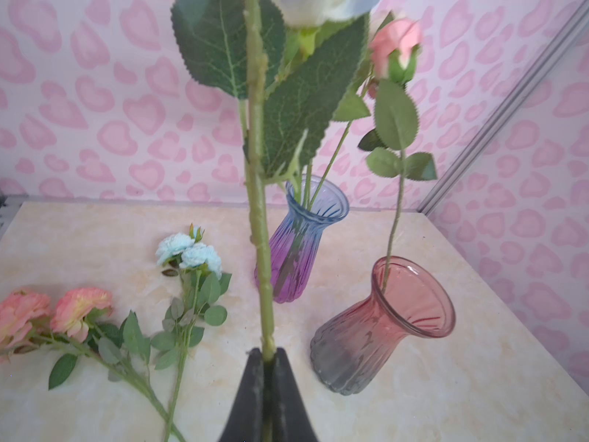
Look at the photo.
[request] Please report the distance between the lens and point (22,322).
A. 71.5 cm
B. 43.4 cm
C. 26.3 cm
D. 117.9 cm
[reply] C
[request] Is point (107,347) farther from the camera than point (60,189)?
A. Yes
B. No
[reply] B
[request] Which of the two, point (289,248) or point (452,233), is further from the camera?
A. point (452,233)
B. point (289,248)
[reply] A
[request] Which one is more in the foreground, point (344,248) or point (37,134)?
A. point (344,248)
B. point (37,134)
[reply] B
